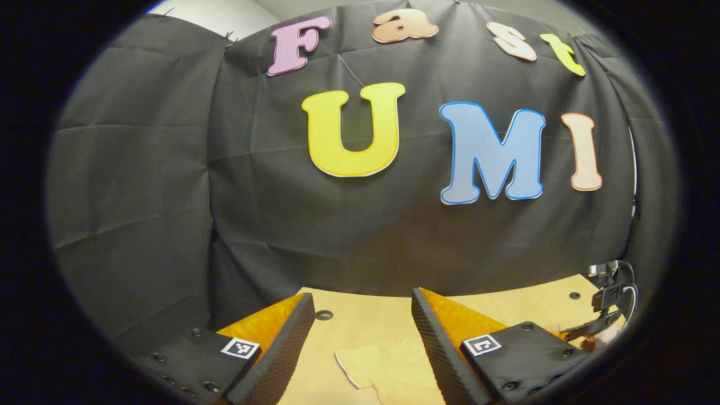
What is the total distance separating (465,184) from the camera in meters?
0.557

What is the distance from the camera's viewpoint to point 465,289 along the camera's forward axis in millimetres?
602

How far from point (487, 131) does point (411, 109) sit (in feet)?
0.836

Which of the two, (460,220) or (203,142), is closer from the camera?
(460,220)

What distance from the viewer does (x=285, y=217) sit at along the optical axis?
712 millimetres

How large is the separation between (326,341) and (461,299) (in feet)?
1.498

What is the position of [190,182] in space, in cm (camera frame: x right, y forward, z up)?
(-75.0, 70.7, 9.3)

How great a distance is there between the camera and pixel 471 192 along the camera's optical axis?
0.556 m

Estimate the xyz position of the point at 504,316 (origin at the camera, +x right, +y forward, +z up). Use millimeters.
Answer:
(438, 436, -401)

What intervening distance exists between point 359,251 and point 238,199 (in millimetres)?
547

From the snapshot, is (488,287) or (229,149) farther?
(229,149)

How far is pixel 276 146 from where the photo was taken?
0.728 metres

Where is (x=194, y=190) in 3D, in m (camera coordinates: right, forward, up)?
(-0.735, 0.725, 0.051)

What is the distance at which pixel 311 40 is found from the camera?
0.737m

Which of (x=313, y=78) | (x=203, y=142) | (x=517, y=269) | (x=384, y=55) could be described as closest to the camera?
(x=517, y=269)

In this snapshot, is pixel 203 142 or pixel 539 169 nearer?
pixel 539 169

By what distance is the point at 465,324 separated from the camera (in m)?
0.086

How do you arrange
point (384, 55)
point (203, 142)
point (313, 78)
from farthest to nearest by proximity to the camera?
point (203, 142) > point (313, 78) > point (384, 55)

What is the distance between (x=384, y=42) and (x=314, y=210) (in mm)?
831

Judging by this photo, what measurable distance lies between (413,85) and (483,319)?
2.471ft

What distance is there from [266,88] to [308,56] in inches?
10.38

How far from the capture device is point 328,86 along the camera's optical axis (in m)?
0.696

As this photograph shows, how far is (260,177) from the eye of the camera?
73.7 cm
